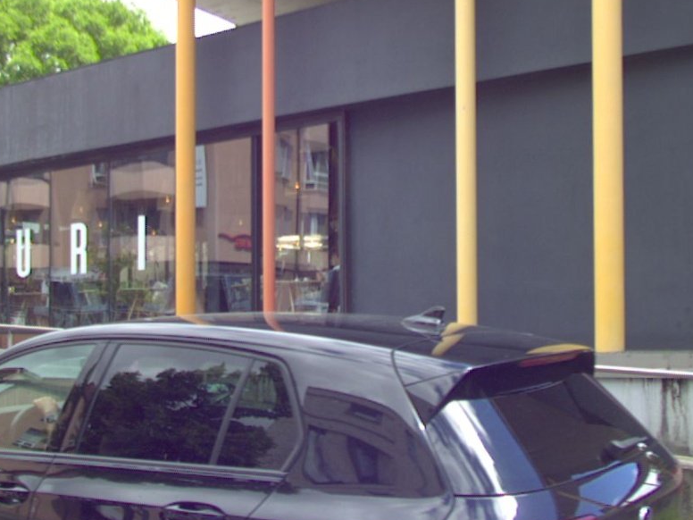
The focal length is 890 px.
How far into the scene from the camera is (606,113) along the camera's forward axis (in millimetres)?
10266

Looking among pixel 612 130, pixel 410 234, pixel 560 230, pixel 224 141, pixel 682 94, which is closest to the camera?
pixel 612 130

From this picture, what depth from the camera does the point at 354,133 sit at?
12.1 meters

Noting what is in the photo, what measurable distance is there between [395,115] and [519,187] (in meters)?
2.01

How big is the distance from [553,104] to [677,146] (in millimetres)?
1487

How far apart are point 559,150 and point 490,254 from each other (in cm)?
139

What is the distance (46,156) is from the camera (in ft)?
48.4

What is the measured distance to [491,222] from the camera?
10943 millimetres

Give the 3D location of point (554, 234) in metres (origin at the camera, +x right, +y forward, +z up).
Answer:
(2.35, 10.53, 0.27)

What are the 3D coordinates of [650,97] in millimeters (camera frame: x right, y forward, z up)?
(3241, 10070, 1685)

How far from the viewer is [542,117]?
35.2ft

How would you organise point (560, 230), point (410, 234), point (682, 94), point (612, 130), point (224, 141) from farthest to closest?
point (224, 141) → point (410, 234) → point (560, 230) → point (682, 94) → point (612, 130)

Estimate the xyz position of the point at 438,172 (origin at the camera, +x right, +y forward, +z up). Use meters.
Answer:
(1.11, 11.39, 1.05)

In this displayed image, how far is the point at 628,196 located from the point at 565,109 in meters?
1.75

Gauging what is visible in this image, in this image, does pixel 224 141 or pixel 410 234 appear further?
pixel 224 141

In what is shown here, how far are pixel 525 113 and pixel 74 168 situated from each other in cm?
793

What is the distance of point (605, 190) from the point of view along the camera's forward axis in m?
9.11

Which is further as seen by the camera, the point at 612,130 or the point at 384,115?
the point at 384,115

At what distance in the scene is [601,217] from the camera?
10281 mm

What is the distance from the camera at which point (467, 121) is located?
33.9 feet

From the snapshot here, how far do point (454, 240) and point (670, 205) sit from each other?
8.20 ft

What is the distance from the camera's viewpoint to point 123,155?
1422 centimetres

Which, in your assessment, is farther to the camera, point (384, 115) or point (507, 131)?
point (384, 115)
